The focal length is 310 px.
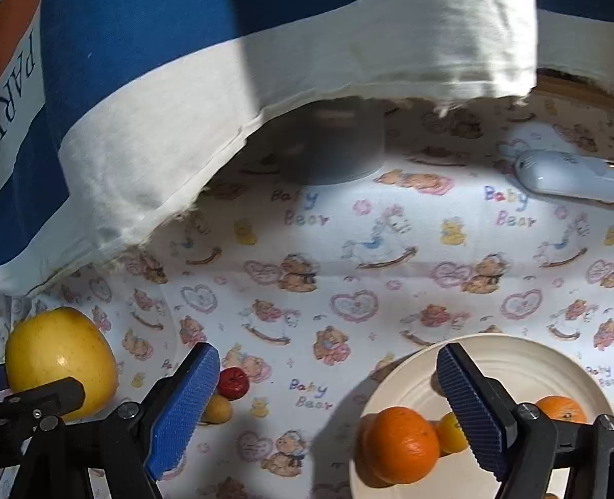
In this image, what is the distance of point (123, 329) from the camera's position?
0.964 feet

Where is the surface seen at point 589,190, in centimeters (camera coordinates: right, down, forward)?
(17.3, -3.9, 13.2)

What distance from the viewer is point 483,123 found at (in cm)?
22.6

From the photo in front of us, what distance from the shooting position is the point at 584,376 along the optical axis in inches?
5.95

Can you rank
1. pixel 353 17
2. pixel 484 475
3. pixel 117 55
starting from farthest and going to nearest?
pixel 484 475 → pixel 353 17 → pixel 117 55

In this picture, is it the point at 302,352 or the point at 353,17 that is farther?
the point at 302,352

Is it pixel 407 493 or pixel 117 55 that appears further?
pixel 407 493

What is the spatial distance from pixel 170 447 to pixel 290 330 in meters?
0.187

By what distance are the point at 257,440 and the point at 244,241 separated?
145mm

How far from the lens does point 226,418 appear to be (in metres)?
0.207

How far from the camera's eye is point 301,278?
22.0 cm

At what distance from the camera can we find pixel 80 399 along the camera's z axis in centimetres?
12.9

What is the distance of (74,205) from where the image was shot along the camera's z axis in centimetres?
9.2

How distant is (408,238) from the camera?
18.2 centimetres

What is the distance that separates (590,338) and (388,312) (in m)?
0.203

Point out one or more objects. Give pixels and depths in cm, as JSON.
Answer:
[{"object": "small red fruit", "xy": [232, 382], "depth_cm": 22.4}, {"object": "grey container", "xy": [334, 146], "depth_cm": 18.1}, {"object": "cream plate", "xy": [533, 360], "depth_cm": 18.7}, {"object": "small yellow fruit", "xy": [451, 432], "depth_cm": 15.0}]

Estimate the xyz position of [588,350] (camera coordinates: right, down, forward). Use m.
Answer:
(0.255, 0.090, 0.187)

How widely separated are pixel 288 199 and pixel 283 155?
3.1 cm
